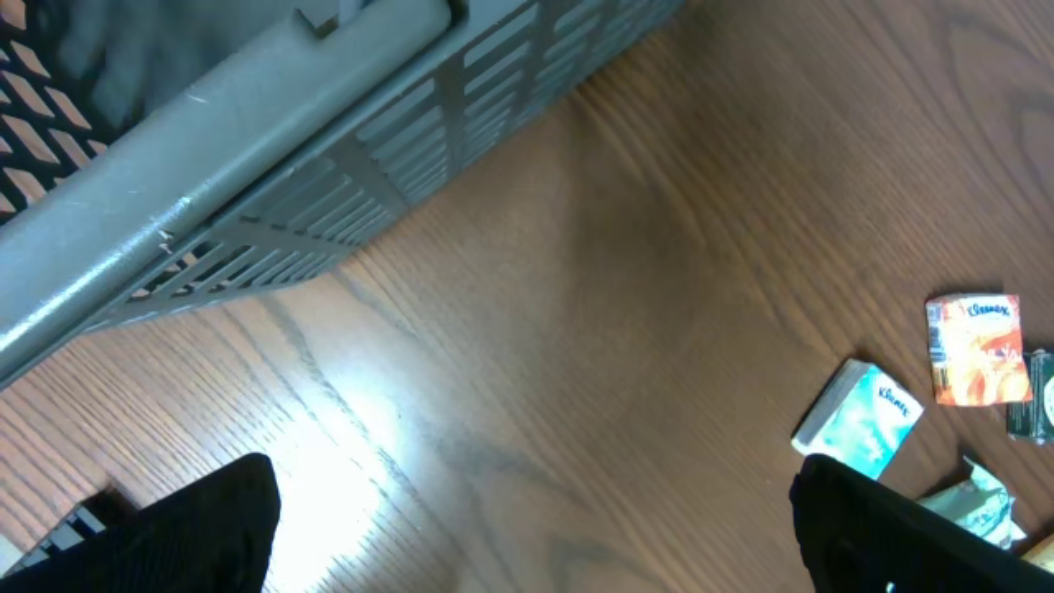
### Would shoving the snack bag at (975, 320) rightward bring it closer to the middle of the picture?
No.

### Looking at a transparency of this image from the side where it reads correctly, is the packet at (975, 503) to the left or right?
Right.

